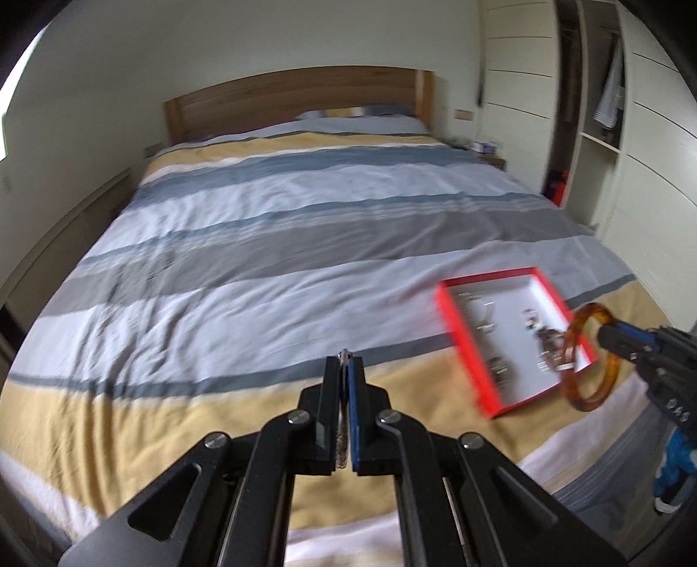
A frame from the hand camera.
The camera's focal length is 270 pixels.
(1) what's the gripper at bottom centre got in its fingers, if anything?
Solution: It's holding a thin, silvery chain-like strand between its fingertips.
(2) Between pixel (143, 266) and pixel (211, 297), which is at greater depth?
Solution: pixel (143, 266)
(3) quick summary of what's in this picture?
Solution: A bedroom with a large bed under a striped duvet, a red-sided open tray of jewellery-like items on it, and black robot grippers in the foreground.
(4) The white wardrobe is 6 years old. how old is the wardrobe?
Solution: The wardrobe is 6 years old.
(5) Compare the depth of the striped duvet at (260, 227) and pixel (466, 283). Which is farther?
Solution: the striped duvet at (260, 227)
